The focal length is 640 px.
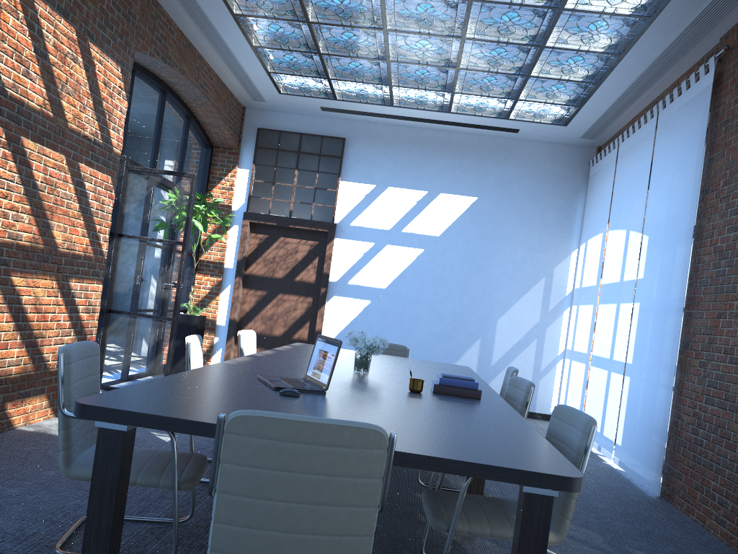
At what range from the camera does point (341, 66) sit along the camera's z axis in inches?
292

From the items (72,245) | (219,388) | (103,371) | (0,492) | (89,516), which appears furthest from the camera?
(103,371)

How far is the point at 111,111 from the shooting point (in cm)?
566

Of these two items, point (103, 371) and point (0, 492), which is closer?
point (0, 492)

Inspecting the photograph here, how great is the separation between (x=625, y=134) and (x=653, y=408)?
11.7 ft

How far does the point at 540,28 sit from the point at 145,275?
471 centimetres

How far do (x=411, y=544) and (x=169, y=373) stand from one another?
4.19 meters

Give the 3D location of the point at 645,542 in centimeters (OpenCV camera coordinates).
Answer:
(180, 156, 416)

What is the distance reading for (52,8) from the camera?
464 cm

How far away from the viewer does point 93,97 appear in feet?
17.5

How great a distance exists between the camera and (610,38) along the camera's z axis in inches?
231

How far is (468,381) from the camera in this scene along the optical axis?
12.8 ft

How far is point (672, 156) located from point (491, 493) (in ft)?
12.0

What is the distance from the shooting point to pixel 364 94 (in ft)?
27.4

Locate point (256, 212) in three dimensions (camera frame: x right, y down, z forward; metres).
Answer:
(-1.67, -1.34, 9.51)

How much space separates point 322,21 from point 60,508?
196 inches

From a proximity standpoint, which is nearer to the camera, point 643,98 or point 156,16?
point 156,16

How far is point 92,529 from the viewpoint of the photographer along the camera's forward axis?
90.9 inches

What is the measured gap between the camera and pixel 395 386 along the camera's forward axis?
400cm

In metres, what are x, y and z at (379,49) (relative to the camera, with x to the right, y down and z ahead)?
(0.11, -2.70, 6.81)

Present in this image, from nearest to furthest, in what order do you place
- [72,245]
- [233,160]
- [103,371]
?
[72,245] → [103,371] → [233,160]

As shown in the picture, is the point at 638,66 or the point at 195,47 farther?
the point at 195,47

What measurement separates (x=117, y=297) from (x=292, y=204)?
3.28 metres
